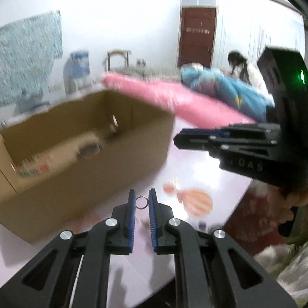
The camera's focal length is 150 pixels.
Checking: how far is the spot at pixel <179, 38> from my camera right now (m)? Round it.
=> 2.3
At what distance from the camera does the spot at pixel <150, 38> appear (m)? Round it.
=> 2.0
From the camera's point of view, which is nearer: the spot at pixel <55, 56> or the spot at pixel <123, 144>?
=> spot at pixel <123, 144>
Quick one: depth of the spot at pixel <138, 39> (m)? Round it.
=> 1.8
How far does the spot at pixel <71, 66> lie from the point of view of this shot (m)? Round it.
=> 1.4
quick q: the spot at pixel <177, 264> under 0.08 m from the cam?
=> Yes.
Any idea how far the spot at pixel <179, 38> is from the spot at pixel <150, 38> (m)? Round it.
=> 0.8
